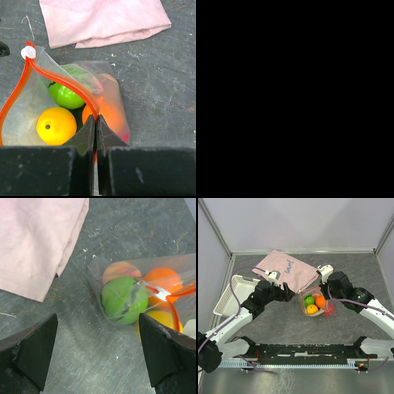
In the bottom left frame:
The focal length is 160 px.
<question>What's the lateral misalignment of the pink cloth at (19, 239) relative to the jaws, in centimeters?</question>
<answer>14.4 centimeters to the left</answer>
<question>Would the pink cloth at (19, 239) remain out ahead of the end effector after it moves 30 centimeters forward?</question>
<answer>No</answer>
